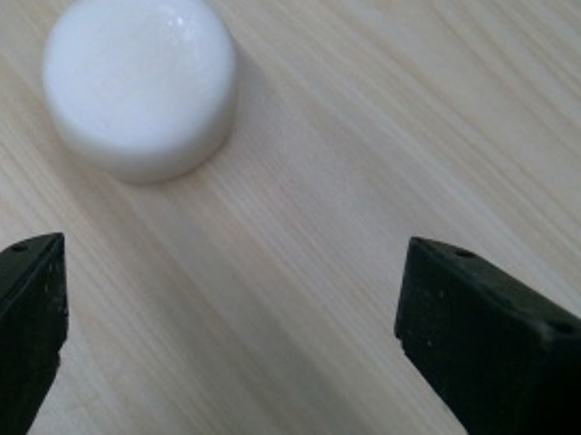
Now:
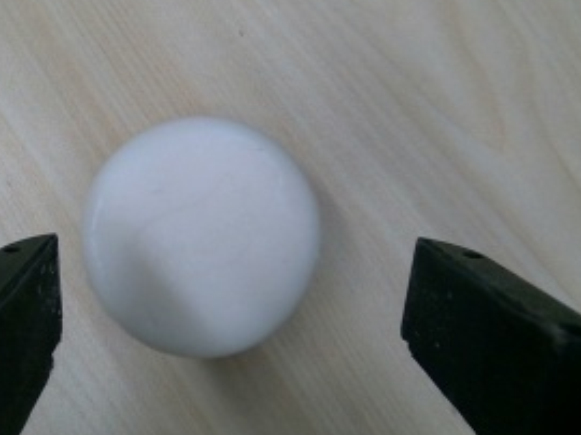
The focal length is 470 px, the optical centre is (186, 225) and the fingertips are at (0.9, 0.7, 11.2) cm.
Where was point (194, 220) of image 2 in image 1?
[130, 48]
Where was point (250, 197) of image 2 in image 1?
[173, 27]
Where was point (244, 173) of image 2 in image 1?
[167, 10]
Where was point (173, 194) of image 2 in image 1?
[111, 31]
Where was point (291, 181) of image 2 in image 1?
[206, 17]
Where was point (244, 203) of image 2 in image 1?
[169, 33]
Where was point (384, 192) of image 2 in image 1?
[297, 52]
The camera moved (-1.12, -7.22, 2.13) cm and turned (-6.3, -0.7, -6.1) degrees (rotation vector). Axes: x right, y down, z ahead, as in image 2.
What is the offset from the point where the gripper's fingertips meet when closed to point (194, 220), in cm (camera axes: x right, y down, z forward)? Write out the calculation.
Same point in image 1: (130, 48)
Lens distortion: small
Corrected for the turn = (130, 48) rotated by (6.3, 0.7, 6.1) degrees = (156, -18)
Shift in y = -18 - 220 = -238 px
Pixels from centre = -18 - 225 = -243 px
Depth = (focal length * move down - pixels from centre * move ahead) / shift = (470 * (-7.22) - (-243) * 2.13) / (-238) = (-3393.4 - (-517.59)) / (-238) = -2875.81 / (-238) = 12.1 cm
Right of the camera = (x - centre x) * depth / focal length = (194 - 186) * 12.1 / 470 = 0.2 cm
Down from the camera = (y - centre y) * depth / focal length = (220 - 225) * 12.1 / 470 = -0.1 cm
From the fingertips = (right, down, depth) - fingertips = (0.2, -0.1, 12.1) - (0.9, 0.7, 11.2) = (-0.7, -0.8, 0.9) cm
Is that point where the fingertips would close? maybe
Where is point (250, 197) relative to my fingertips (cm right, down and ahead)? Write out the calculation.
Same point in image 1: (173, 27)
Lens distortion: small
Corrected for the turn = (173, 27) rotated by (6.3, 0.7, 6.1) degrees = (203, -37)
Shift in y = -37 - 197 = -234 px
Pixels from centre = -37 - 225 = -262 px
Depth = (focal length * move down - pixels from centre * move ahead) / shift = (470 * (-7.22) - (-262) * 2.13) / (-234) = (-3393.4 - (-558.06)) / (-234) = -2835.34 / (-234) = 12.1 cm
Right of the camera = (x - centre x) * depth / focal length = (250 - 186) * 12.1 / 470 = 1.6 cm
Down from the camera = (y - centre y) * depth / focal length = (197 - 225) * 12.1 / 470 = -0.7 cm
From the fingertips = (right, down, depth) - fingertips = (1.6, -0.7, 12.1) - (0.9, 0.7, 11.2) = (0.7, -1.4, 0.9) cm
Is that point where the fingertips would close? maybe
